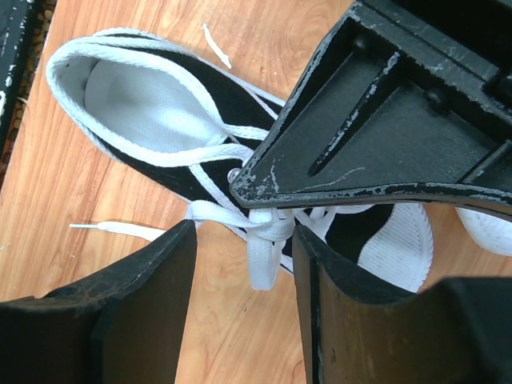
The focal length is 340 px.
<question>Along the approach vector, what's the offset from the TCP to the shoe located at column 506, row 239 in centimeters? Number only.</question>
<answer>2.9</answer>
<question>is the gripper right of the shoe located at column 506, row 239
Yes or no?</question>
<answer>No.</answer>
